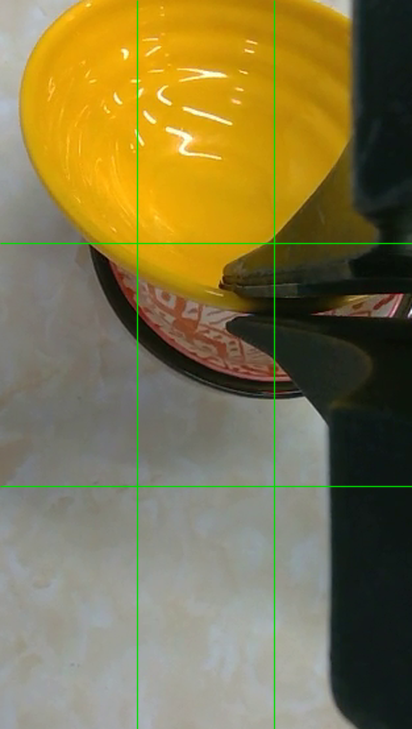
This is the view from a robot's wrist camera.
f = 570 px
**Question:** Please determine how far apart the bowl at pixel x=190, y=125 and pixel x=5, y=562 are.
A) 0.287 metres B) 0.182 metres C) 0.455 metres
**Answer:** B) 0.182 metres

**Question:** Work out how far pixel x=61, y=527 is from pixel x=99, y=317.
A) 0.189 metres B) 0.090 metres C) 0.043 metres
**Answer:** B) 0.090 metres

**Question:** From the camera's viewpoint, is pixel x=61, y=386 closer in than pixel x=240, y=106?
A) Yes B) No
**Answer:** B) No

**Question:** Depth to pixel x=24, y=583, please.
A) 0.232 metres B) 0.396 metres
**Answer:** A) 0.232 metres

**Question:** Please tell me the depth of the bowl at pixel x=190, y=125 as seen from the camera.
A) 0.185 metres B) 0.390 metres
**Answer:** A) 0.185 metres

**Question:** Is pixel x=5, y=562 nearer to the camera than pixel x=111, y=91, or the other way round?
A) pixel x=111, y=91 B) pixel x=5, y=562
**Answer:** A) pixel x=111, y=91

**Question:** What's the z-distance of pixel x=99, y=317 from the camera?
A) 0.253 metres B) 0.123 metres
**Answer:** A) 0.253 metres

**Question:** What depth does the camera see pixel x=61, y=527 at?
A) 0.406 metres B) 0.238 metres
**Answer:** B) 0.238 metres

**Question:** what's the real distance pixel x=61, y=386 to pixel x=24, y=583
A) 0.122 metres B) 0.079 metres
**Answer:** B) 0.079 metres

